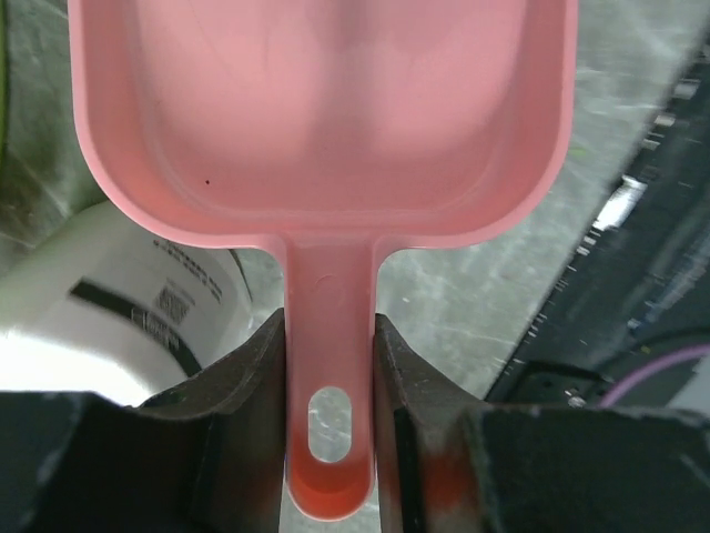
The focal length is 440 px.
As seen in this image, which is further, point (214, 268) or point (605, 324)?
point (605, 324)

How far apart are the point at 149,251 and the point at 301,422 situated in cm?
10.7

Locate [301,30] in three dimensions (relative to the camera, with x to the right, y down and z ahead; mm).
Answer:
(-17, -77, 139)

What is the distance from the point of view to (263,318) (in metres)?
0.272

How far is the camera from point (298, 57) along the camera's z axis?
0.462 feet

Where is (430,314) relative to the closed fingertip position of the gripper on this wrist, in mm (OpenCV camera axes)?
(54, 10, 120)

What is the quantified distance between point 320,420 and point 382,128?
0.251m

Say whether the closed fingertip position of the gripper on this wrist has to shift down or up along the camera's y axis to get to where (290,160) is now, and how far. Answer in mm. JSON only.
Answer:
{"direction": "up", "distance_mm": 54}

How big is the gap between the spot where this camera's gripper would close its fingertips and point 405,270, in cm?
10.8

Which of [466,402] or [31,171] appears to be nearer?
[466,402]

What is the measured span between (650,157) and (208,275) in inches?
8.65

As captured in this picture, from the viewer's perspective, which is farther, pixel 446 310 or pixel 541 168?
pixel 446 310

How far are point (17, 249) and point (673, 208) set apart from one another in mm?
358

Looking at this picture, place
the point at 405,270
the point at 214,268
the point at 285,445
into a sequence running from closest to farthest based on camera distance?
the point at 285,445, the point at 214,268, the point at 405,270

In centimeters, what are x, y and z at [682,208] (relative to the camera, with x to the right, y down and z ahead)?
(17.0, -3.2, 22.2)

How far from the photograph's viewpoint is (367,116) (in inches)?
5.68

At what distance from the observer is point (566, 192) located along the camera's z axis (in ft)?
0.723

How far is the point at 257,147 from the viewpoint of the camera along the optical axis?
14.5 cm

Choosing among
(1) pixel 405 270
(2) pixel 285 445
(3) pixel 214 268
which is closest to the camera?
(2) pixel 285 445

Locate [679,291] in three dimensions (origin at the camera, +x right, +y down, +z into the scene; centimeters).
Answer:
(19.1, 1.3, 25.1)

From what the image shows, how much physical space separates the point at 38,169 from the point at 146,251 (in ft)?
0.290

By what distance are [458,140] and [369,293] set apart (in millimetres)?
62

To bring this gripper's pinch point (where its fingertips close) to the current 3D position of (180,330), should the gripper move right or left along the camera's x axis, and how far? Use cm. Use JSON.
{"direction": "left", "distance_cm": 6.3}

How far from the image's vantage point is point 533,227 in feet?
0.762

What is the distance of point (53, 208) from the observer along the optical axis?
0.750 ft

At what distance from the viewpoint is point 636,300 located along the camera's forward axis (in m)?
0.257

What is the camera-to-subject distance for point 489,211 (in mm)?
136
